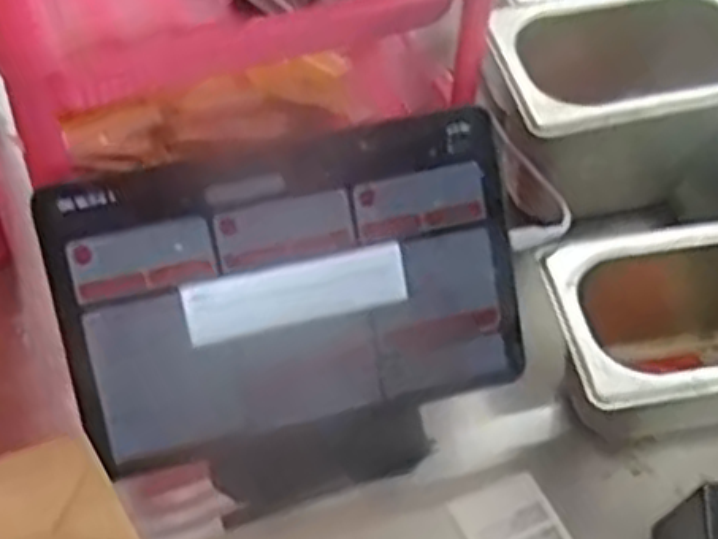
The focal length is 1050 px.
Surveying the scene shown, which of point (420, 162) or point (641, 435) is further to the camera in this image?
point (641, 435)

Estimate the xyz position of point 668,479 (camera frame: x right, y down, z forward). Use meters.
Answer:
(0.184, 0.125, 0.625)

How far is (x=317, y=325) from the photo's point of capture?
0.579 meters

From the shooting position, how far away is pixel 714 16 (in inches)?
26.46

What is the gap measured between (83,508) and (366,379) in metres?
0.168

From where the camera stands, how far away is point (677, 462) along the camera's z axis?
0.631 meters

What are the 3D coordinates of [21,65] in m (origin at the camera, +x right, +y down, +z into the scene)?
(-0.171, -0.103, 0.528)

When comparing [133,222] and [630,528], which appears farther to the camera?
[630,528]

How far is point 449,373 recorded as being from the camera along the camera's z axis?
1.978 ft

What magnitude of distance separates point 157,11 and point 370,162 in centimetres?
18.0

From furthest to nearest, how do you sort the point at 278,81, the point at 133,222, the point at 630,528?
the point at 278,81 → the point at 630,528 → the point at 133,222

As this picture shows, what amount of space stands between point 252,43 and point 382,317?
18.6cm

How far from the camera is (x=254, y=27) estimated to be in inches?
24.96

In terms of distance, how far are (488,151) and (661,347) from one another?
200 millimetres

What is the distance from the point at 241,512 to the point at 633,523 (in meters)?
0.228

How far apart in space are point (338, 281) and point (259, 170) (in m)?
0.075

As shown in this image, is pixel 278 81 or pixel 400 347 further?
pixel 278 81

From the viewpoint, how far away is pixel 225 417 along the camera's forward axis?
0.570 m

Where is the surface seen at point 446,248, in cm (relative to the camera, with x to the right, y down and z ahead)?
(4.9, -1.2, 58.6)

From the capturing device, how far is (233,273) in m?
0.561

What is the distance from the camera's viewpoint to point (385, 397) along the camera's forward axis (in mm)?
598

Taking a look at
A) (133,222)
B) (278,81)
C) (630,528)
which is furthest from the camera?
(278,81)

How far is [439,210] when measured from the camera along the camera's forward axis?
58.0 cm
